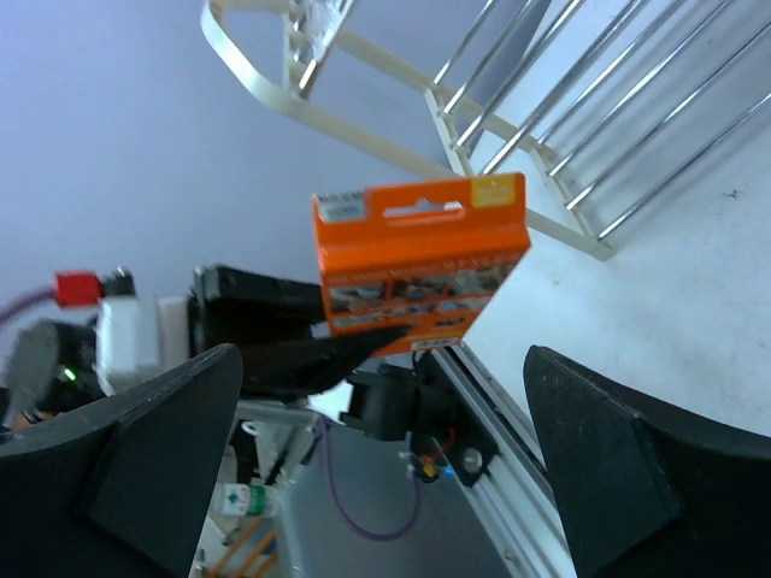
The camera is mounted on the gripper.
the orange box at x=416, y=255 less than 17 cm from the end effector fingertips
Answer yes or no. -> yes
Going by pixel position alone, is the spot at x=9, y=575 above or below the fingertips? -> below
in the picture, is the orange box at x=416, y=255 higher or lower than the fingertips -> higher
